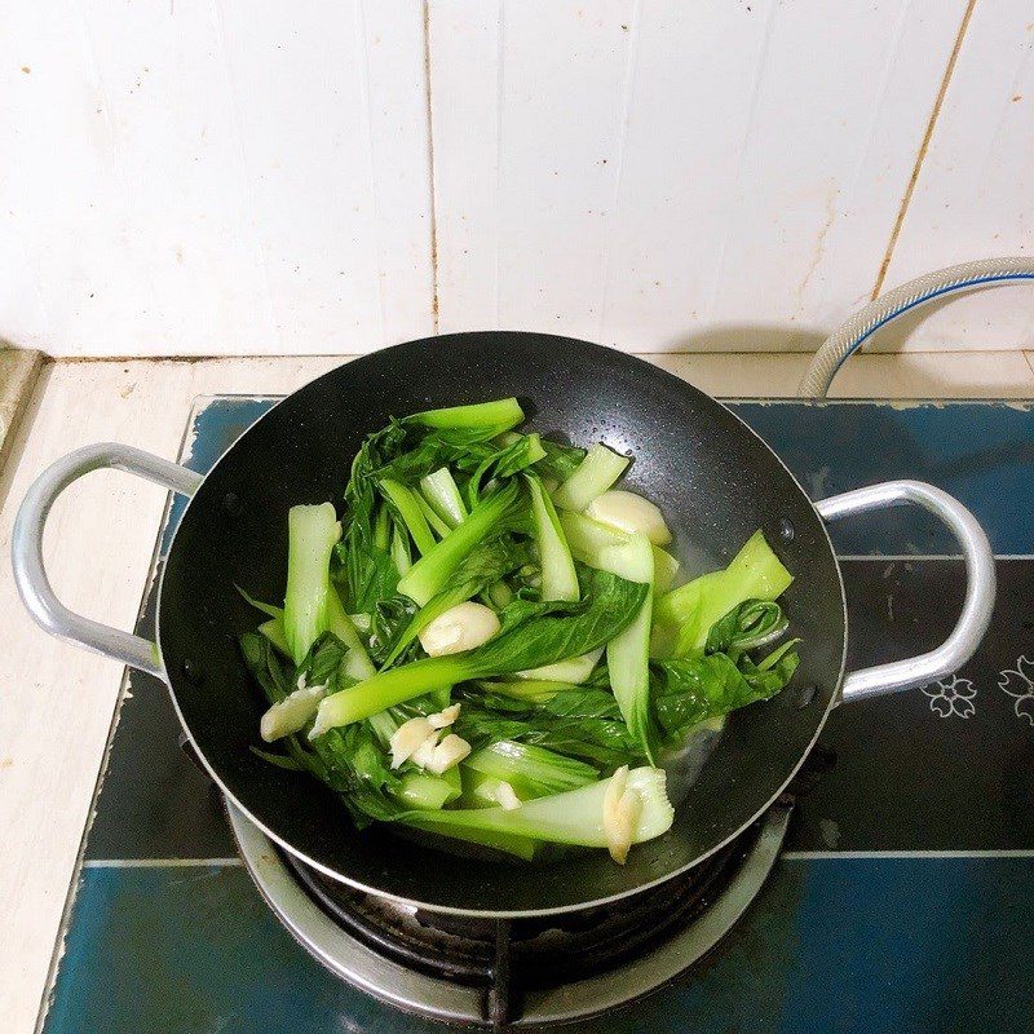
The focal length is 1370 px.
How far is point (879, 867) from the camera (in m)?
0.637
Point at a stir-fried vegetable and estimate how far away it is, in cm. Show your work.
Pixel: (503, 639)
Opposite edges: (243, 596), (794, 666)
Size in pixels = √((794 − 243)² + (666 − 596)²) = 555 px
Physical size ≈ 26.5 cm
Distance from the camera = focal length × physical size / size in pixels = 1370 × 26.5 / 555 = 65.4 cm
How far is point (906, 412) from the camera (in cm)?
82.6
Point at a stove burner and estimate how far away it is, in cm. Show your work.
Pixel: (512, 948)
Opposite edges: (299, 940), (741, 913)
Size in pixels = √((741 − 299)² + (940 − 913)²) = 443 px
Physical size ≈ 19.4 cm
Distance from the camera = focal length × physical size / size in pixels = 1370 × 19.4 / 443 = 60.0 cm
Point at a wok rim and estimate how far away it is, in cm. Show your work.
Pixel: (547, 910)
Opposite edges: (169, 693), (842, 657)
Size in pixels = √((842 − 169)² + (693 − 657)²) = 674 px
Physical size ≈ 26.5 cm
Distance from the camera = focal length × physical size / size in pixels = 1370 × 26.5 / 674 = 53.9 cm
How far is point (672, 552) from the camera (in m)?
0.733
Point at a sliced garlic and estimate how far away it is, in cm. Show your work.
Pixel: (621, 814)
Opposite edges: (618, 864), (622, 765)
Size in pixels = √((622 − 618)² + (864 − 765)²) = 99 px
Physical size ≈ 4.2 cm
Distance from the camera = focal length × physical size / size in pixels = 1370 × 4.2 / 99 = 58.1 cm
